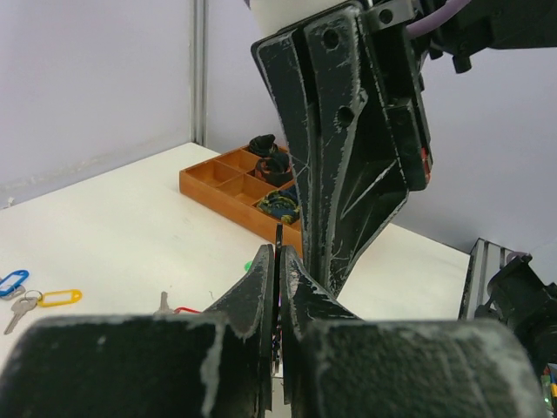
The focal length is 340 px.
By what amount is the spot at pixel (55, 304) deeper than the spot at pixel (364, 59)? I need it in cm. A rough figure will do. Number only.

27

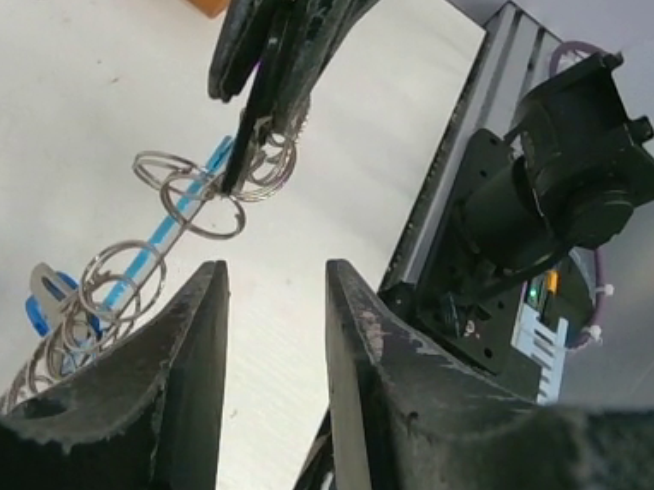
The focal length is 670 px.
By what amount is the spot at pixel (201, 148) deeper than the spot at pixel (363, 372)? I need it in cm. A rough figure will do. Number only.

32

